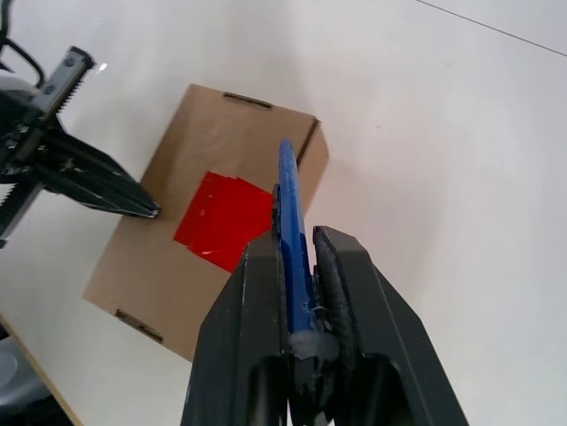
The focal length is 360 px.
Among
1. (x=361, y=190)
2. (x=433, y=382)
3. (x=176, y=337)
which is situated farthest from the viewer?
(x=361, y=190)

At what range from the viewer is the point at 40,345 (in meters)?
0.27

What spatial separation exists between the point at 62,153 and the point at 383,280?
0.18 metres

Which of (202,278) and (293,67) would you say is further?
(293,67)

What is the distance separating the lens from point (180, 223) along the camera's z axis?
184 mm

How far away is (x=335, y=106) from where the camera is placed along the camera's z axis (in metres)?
0.26

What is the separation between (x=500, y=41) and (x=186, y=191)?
22.3 cm

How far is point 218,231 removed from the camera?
17.6 cm

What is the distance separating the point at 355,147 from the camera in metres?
0.24

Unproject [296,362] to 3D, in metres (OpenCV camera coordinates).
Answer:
(0.002, 0.025, 0.061)

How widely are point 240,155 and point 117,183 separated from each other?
65mm

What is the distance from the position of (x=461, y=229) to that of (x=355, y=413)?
17.9cm

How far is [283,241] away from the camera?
0.09 m

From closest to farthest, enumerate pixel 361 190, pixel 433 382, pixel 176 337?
pixel 433 382, pixel 176 337, pixel 361 190

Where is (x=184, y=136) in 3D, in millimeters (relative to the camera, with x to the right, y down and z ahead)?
(-55, -43, 200)

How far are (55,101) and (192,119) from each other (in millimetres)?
69

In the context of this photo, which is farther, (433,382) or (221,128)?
(221,128)

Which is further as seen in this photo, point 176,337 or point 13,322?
point 13,322

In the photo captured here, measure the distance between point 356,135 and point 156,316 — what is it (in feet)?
0.55

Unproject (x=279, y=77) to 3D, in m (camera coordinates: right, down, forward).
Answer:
(-0.003, -0.102, 0.275)

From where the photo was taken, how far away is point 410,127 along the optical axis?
239 mm

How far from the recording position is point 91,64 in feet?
0.65

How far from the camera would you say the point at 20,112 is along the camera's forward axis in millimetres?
174
